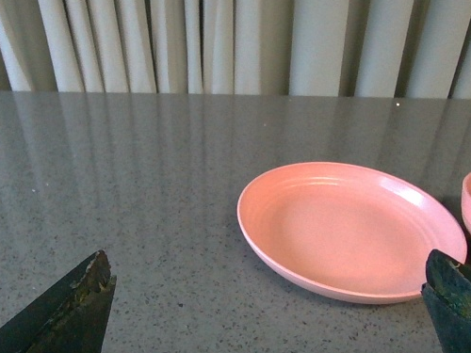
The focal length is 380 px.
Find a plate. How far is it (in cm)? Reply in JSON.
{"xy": [348, 232], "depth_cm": 35.2}
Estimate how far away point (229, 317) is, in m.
0.268
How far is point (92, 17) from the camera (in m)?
0.652
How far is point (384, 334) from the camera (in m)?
0.257
